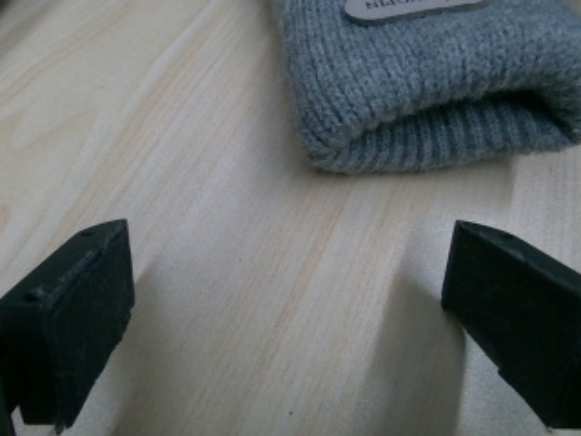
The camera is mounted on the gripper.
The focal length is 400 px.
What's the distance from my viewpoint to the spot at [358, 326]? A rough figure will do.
About 10 cm from the camera.
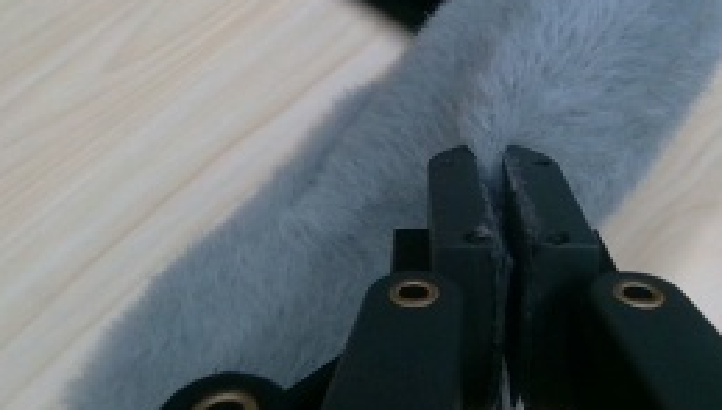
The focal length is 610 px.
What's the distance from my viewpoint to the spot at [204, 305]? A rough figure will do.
About 16 cm from the camera.
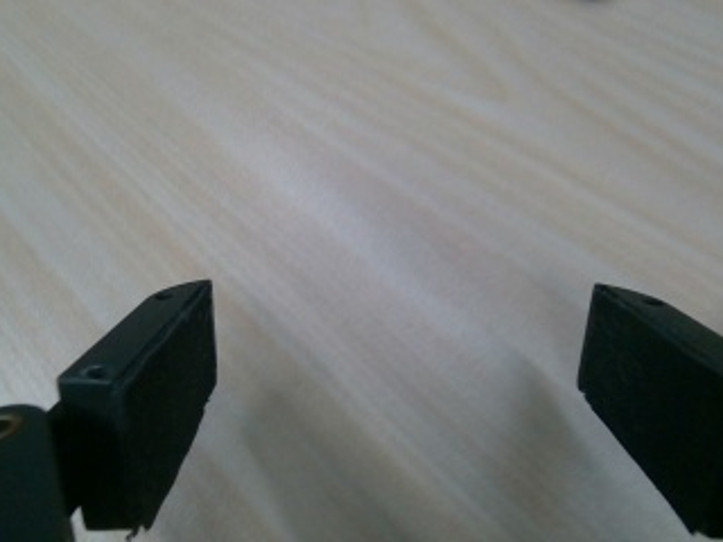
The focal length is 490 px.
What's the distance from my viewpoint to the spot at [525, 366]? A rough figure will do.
About 12 cm from the camera.
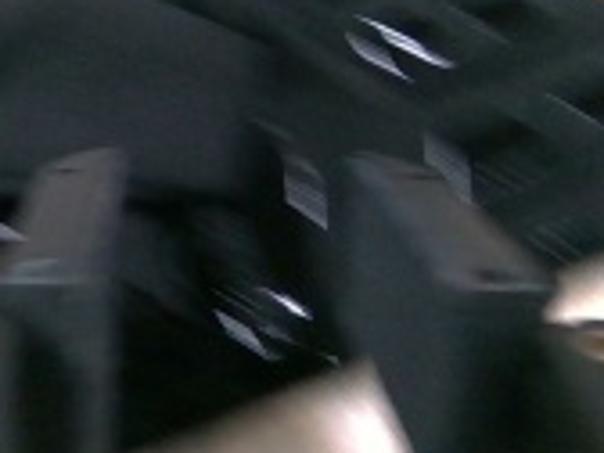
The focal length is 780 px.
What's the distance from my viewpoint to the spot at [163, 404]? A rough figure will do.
About 10 cm from the camera.
